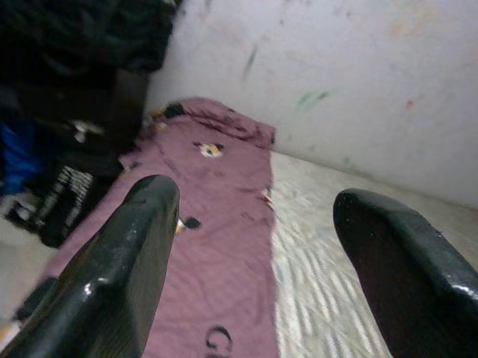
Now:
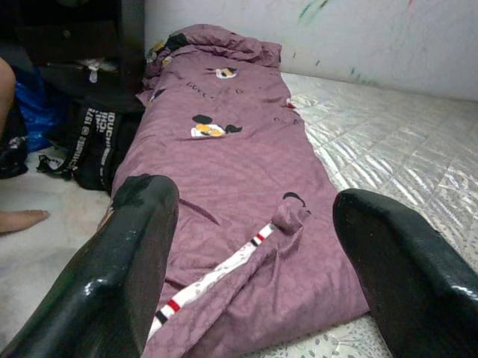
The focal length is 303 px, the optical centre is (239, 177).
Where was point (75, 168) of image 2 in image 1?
[40, 222]
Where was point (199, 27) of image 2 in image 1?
[198, 100]
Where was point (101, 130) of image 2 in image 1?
[74, 189]
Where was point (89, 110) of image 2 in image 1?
[65, 168]
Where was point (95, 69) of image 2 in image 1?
[83, 131]
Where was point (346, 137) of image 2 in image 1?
[317, 244]
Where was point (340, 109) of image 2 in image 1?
[323, 205]
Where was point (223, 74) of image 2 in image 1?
[209, 151]
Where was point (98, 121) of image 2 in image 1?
[73, 179]
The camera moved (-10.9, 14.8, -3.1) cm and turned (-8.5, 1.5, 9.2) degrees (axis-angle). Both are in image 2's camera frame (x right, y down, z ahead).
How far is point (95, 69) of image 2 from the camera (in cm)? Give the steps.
In image 1: (83, 131)
Lens distortion: small
Corrected for the turn = (83, 131) rotated by (8.5, -1.5, -9.2) degrees = (59, 111)
Parallax in y = 111 − 69 = 42 px
Pixels from centre = 111 − 177 = -66 px
Depth = (focal length × move down − pixels from centre × move ahead) / parallax = (303 × 14.8 − (-66) × (-3.1)) / 42 = (4484.4 − 204.6) / 42 = 4279.8 / 42 = 101.9 cm
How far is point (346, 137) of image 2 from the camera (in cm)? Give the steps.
In image 1: (317, 244)
Lens distortion: small
Corrected for the turn = (317, 244) rotated by (8.5, -1.5, -9.2) degrees = (313, 186)
Parallax in y = 186 − 137 = 49 px
Pixels from centre = 186 − 177 = 9 px
Depth = (focal length × move down − pixels from centre × move ahead) / parallax = (303 × 14.8 − 9 × (-3.1)) / 49 = (4484.4 − (-27.9)) / 49 = 4512.3 / 49 = 92.1 cm
